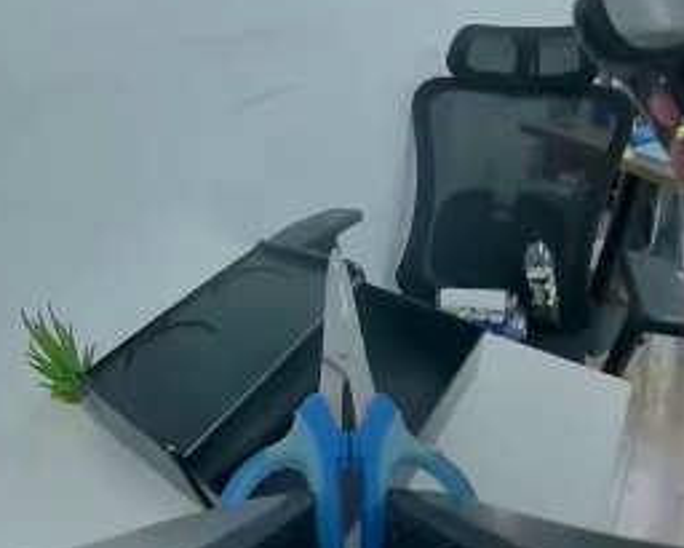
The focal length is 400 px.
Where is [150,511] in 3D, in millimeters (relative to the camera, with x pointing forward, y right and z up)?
(263, -148, -181)

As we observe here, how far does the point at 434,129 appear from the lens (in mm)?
973

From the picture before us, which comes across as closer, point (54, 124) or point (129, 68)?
point (54, 124)

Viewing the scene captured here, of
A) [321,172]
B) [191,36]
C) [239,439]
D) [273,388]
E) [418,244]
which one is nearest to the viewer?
[239,439]

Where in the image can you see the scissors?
(354,503)

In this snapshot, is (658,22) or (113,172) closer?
(658,22)

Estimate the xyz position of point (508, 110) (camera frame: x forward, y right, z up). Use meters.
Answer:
(0.882, 0.389, 0.387)

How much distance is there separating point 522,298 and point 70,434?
0.880 m

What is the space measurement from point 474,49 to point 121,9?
2.601 ft

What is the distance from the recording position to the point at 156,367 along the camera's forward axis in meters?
0.300

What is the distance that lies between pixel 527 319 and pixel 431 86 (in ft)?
2.020

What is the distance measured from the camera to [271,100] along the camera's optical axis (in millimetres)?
634

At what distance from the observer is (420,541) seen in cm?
8.9

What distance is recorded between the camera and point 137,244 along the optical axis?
1.693ft

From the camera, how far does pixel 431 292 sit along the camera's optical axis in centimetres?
101.6

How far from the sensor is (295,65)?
25.69 inches

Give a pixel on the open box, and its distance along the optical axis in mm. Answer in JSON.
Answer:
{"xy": [217, 356], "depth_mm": 308}

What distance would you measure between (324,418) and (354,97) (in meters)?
0.782

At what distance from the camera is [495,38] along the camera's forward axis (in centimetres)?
88.7
